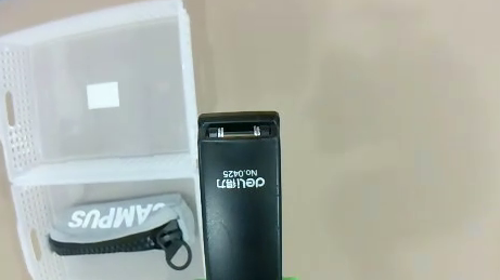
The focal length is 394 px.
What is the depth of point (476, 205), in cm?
51.4
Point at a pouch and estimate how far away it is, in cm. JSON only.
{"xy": [115, 222], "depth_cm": 53.6}
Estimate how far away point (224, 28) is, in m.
0.489
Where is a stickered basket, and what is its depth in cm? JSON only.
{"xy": [149, 76], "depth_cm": 51.6}
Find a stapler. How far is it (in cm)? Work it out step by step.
Location: (241, 248)
Edge pixels: (204, 257), (280, 254)
Size in pixels = √((280 − 204)² + (257 − 254)²) = 76 px
Actual size ≈ 2.4 cm
Distance from the camera = focal length × actual size / size in pixels = 394 × 2.4 / 76 = 12.4 cm
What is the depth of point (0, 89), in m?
0.474
